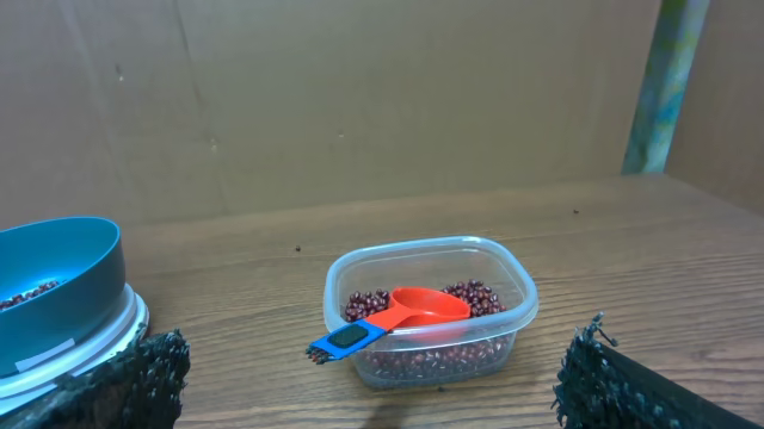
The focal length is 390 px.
<question>Should the end effector go left or right so it's aligned with the red scoop seen at column 418, row 299?</question>
<answer>Right.</answer>
<question>How far ahead of the fingertips, along the approach axis, is the scale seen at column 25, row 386?</question>
<answer>~13.5 cm.</answer>
<question>left or right to line up w/ the blue bowl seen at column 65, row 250?</question>
<answer>Left.</answer>
<question>Quick one: lateral offset from the jaws to the scale?</question>
<answer>26.6 cm left.</answer>
